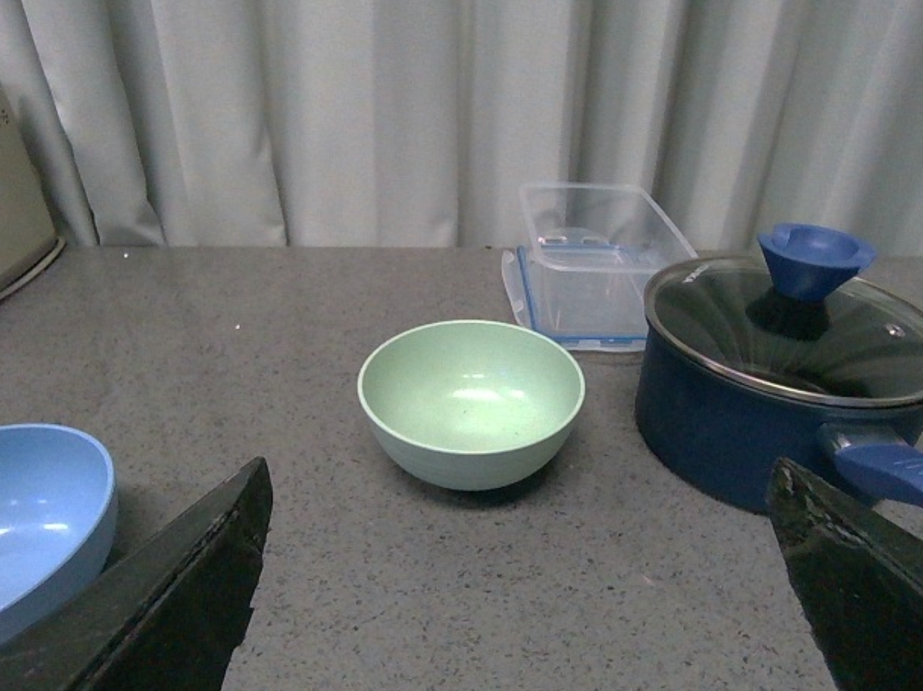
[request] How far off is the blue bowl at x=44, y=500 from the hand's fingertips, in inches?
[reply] 13.7 inches.
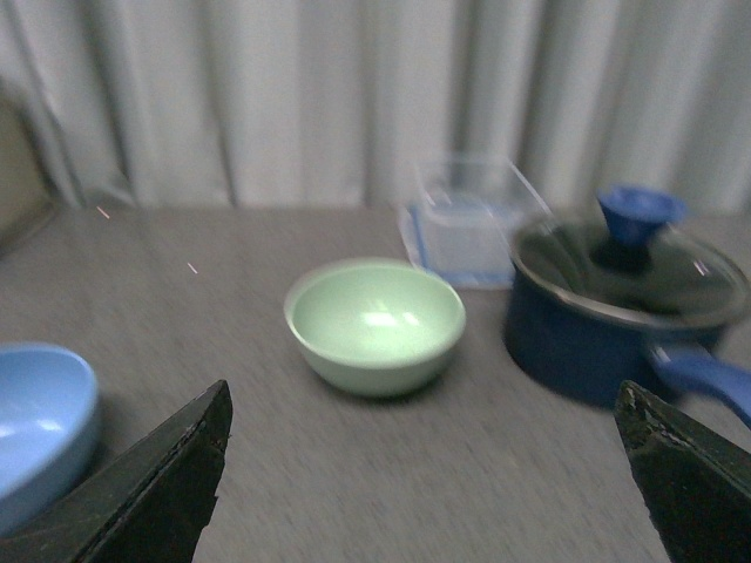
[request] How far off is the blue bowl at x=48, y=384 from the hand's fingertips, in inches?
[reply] 14.2 inches.
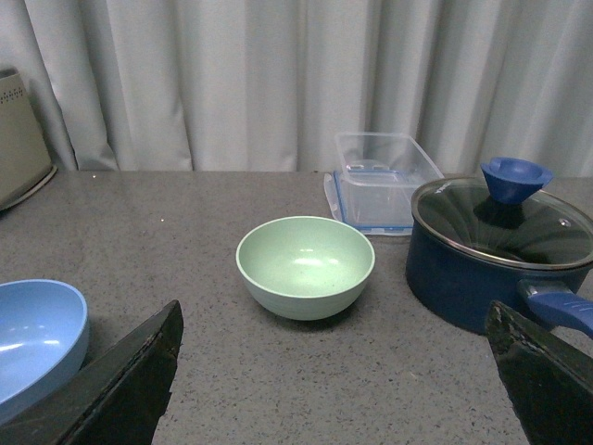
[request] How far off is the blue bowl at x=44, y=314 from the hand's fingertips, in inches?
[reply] 13.5 inches.
